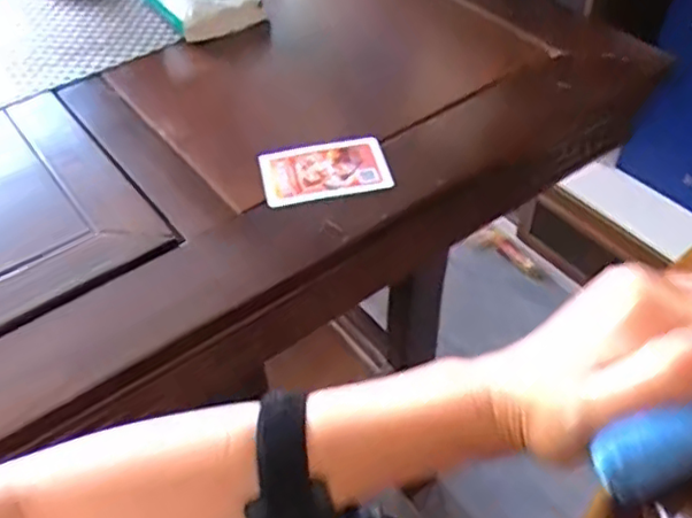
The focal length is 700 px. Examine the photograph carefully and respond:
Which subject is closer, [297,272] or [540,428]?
[540,428]

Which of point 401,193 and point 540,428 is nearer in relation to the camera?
point 540,428

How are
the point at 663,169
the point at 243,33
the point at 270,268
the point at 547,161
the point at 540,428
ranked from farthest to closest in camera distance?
1. the point at 663,169
2. the point at 243,33
3. the point at 547,161
4. the point at 270,268
5. the point at 540,428

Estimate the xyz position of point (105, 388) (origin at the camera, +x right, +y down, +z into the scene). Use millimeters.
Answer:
(-138, 74, 399)

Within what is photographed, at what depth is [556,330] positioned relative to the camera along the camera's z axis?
0.988 feet

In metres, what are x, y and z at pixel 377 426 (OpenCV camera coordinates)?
(0.013, 0.069, 0.285)

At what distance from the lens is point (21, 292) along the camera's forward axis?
0.43 meters

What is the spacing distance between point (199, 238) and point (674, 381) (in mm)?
318

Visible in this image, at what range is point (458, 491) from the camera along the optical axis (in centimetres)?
97.8

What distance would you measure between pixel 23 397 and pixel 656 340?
0.31 m

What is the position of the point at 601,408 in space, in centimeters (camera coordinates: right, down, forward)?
(8.8, 5.2, 24.1)

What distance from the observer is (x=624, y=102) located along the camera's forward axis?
1.915ft

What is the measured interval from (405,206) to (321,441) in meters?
0.22

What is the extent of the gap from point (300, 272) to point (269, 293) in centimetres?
2.4

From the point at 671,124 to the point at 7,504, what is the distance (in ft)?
3.53

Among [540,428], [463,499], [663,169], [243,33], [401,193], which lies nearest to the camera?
[540,428]

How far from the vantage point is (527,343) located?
0.31 m

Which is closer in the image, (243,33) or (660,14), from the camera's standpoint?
(243,33)

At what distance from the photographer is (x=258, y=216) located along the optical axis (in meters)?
0.47

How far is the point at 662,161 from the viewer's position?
1.11m

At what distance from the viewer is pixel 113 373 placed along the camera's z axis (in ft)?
1.30

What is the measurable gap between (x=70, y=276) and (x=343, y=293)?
182mm

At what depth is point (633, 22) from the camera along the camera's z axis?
1125mm
